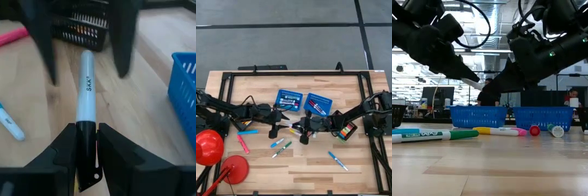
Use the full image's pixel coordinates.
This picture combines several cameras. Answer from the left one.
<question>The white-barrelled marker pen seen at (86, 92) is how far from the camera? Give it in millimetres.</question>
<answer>About 109 millimetres.</answer>
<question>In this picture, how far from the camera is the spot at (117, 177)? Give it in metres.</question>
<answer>0.075 metres, roughly.</answer>
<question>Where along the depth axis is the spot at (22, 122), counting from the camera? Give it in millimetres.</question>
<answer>I'd estimate 200 millimetres.</answer>
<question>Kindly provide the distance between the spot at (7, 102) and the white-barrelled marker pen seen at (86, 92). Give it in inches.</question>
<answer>Looks like 6.2 inches.</answer>
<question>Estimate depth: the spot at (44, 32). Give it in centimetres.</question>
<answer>Estimated at 9.9 centimetres.</answer>
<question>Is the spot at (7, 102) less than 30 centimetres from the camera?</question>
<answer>Yes</answer>
